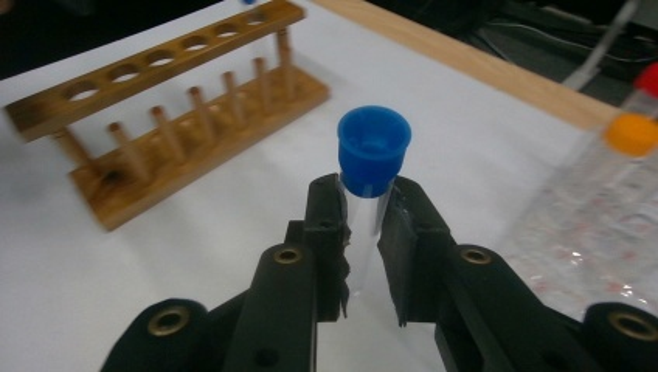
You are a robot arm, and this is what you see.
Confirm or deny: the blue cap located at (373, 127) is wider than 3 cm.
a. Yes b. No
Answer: b
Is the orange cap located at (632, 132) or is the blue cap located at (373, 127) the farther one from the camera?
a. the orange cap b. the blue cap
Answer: a
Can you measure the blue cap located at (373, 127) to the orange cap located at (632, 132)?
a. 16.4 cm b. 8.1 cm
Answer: a
